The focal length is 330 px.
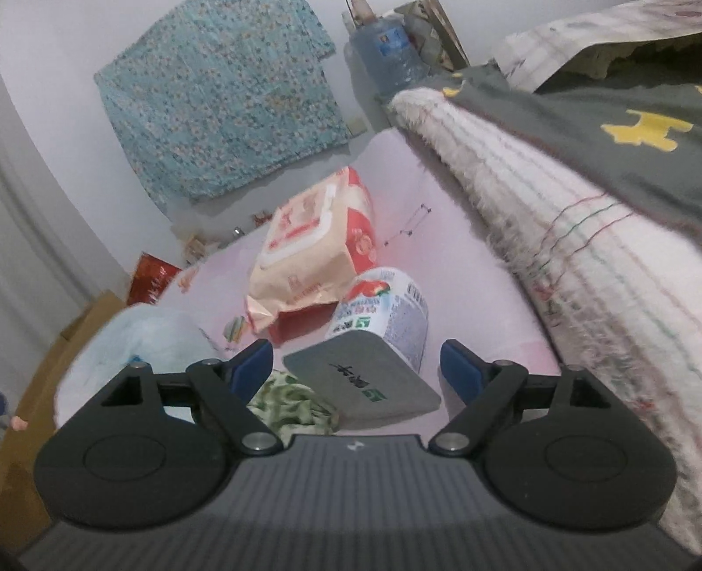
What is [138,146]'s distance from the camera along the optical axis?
1.520 m

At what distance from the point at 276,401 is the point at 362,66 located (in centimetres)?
167.6

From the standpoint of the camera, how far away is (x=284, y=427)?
0.151 m

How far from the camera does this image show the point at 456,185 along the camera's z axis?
26.2 cm

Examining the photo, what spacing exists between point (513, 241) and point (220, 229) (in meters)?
1.952

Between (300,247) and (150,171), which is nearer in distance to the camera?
(300,247)

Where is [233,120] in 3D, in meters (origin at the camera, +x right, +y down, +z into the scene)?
(-0.644, -0.799, 1.536)

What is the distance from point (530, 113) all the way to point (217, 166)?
175.9 centimetres

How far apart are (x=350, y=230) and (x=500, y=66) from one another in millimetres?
355

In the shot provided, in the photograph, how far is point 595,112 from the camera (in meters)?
0.198

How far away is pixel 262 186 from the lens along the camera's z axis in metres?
1.762

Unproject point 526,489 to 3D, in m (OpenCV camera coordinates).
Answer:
(0.029, 0.037, 0.041)

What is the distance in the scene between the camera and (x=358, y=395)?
143 mm

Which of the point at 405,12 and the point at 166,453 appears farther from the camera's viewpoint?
the point at 405,12

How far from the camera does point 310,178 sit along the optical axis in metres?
1.761

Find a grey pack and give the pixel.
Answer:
(363,382)

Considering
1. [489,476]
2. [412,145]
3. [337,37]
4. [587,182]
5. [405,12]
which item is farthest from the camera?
[337,37]

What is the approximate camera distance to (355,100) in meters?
1.542

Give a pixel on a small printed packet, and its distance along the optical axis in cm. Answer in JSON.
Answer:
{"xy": [386, 307], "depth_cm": 14.8}
